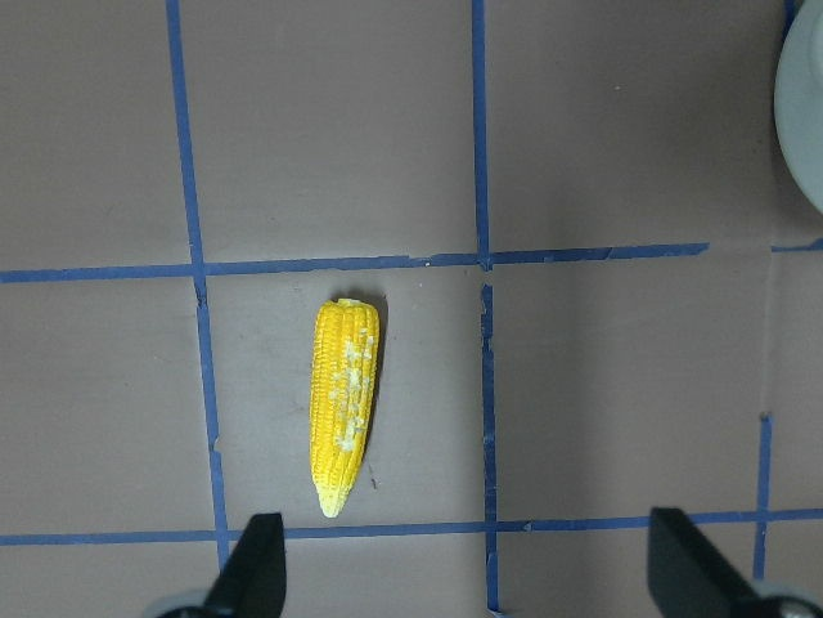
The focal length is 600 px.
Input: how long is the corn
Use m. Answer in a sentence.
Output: Physically, the corn is about 0.186 m in length.
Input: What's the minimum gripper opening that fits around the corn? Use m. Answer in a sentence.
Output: The real-world width of the corn is close to 0.050 m.
